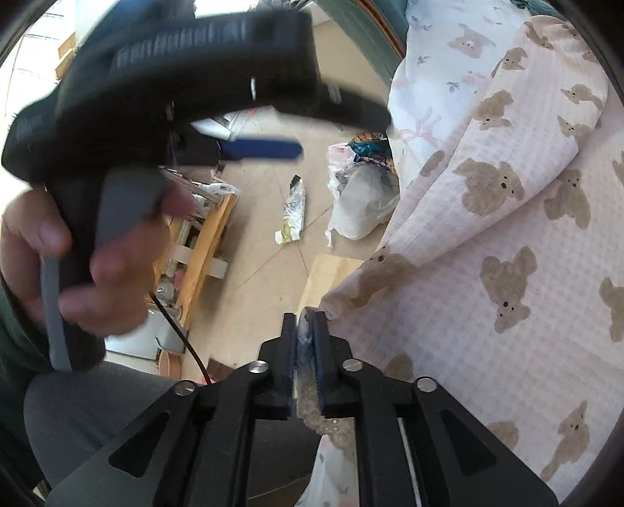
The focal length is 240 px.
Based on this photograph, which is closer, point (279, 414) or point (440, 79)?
point (279, 414)

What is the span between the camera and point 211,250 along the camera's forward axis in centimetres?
120.9

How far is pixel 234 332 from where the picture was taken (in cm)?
110.3

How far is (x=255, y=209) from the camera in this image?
128.8 centimetres

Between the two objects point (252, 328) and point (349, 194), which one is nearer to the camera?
point (349, 194)

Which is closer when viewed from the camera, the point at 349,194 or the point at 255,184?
the point at 349,194

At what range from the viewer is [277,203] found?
1158mm

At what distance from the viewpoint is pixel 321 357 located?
8.6 centimetres

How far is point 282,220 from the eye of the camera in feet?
3.56

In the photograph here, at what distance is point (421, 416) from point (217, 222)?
4.195ft

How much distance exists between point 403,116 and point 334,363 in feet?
0.76

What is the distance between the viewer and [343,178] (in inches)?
28.16

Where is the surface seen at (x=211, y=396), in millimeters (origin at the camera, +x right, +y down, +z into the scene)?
(-31, 47, 68)

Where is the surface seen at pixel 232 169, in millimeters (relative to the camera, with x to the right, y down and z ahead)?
(-558, -701, 1729)

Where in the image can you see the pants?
[507,249]

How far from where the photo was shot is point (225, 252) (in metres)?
1.40

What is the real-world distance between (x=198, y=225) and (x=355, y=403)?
4.846ft

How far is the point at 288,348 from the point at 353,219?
25.61 inches
